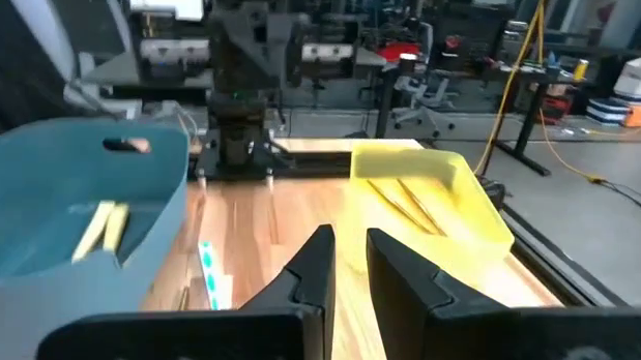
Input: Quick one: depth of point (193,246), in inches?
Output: Depth: 16.1 in.
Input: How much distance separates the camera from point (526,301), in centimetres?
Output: I'd say 37.1 cm.
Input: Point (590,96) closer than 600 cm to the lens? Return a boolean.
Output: True
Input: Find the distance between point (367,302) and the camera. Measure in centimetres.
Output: It's roughly 35.4 cm from the lens.
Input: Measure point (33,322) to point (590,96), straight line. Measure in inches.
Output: Just about 221.7 in.
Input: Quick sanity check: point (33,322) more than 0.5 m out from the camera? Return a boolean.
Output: False
